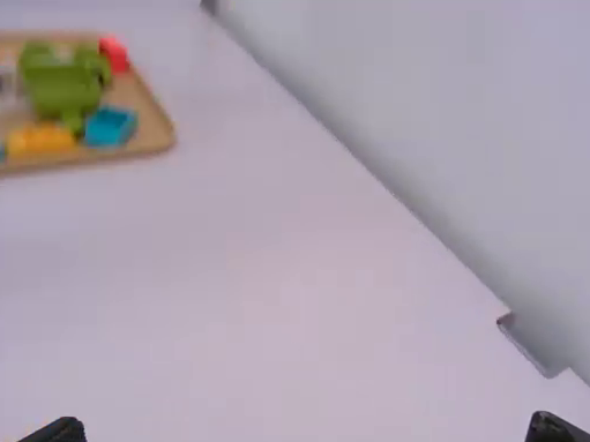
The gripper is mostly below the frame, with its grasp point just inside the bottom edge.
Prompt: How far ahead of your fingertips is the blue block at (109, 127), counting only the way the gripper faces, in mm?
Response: 391

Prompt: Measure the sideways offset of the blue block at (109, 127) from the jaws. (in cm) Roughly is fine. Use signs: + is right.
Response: -19

